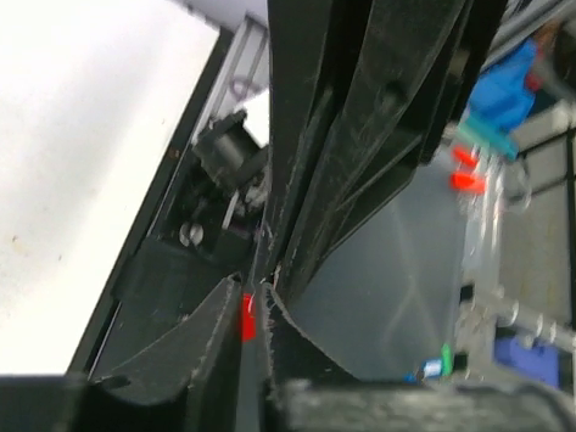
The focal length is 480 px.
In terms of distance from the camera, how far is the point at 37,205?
1.706ft

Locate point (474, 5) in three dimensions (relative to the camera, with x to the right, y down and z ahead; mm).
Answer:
(56, -64, 149)

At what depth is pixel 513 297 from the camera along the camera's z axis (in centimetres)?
210.1

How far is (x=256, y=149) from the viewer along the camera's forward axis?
19.96 inches

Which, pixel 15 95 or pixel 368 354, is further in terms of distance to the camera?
pixel 368 354

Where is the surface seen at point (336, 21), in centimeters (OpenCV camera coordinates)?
(1.4, -5.5, 13.7)

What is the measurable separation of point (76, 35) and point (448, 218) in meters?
0.66

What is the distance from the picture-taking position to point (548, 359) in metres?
0.86

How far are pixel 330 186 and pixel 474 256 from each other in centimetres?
76.9

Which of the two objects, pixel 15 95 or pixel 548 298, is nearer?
pixel 15 95

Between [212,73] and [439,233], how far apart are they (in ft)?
1.51

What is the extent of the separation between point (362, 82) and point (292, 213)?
0.05 m

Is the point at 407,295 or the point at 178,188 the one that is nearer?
the point at 178,188

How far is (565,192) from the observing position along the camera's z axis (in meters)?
2.57

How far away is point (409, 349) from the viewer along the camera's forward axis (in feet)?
2.37

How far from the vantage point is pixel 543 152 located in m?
2.52

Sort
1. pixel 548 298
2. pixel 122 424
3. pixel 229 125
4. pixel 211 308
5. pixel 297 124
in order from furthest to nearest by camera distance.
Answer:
pixel 548 298, pixel 229 125, pixel 297 124, pixel 211 308, pixel 122 424

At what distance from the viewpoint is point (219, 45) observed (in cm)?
72.4

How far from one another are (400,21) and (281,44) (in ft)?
0.12

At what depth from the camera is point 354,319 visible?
689mm

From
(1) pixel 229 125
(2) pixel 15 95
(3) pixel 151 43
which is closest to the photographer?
(1) pixel 229 125

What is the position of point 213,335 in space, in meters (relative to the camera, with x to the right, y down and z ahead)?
(-0.015, 0.024, 0.096)

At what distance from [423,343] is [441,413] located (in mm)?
757
